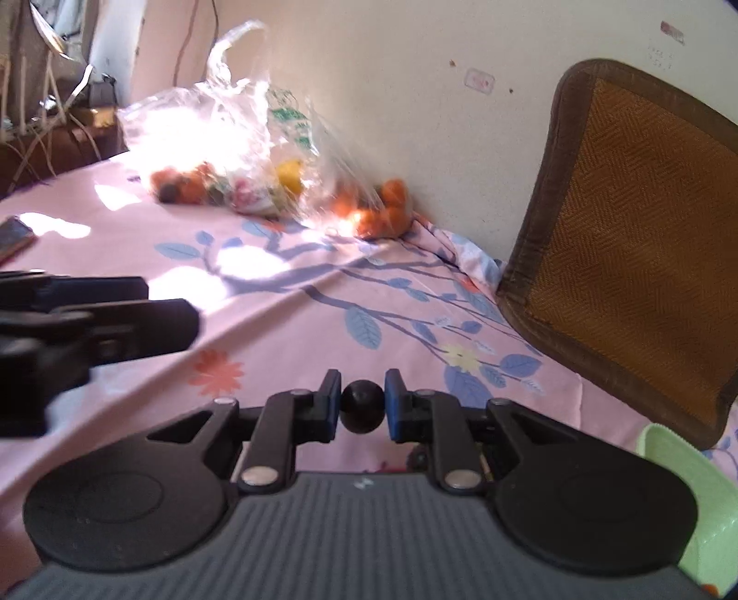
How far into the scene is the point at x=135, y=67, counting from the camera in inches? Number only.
16.8

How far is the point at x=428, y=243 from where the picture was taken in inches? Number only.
15.5

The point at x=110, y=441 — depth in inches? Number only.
4.9

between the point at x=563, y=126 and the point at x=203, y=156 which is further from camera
point at x=203, y=156

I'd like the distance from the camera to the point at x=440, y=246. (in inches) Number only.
15.2

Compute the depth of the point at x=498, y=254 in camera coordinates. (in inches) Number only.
15.1

